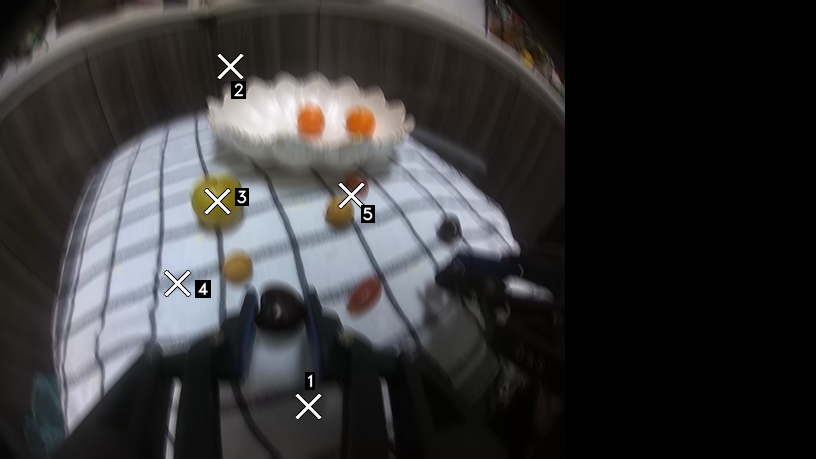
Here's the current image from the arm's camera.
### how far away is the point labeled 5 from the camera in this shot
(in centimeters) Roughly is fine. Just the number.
22

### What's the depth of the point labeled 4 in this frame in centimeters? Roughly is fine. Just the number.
16

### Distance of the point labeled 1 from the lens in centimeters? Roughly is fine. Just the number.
10

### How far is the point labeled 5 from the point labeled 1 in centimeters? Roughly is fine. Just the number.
20

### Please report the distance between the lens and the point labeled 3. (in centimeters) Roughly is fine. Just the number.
17

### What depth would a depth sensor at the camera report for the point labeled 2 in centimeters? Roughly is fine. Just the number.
55

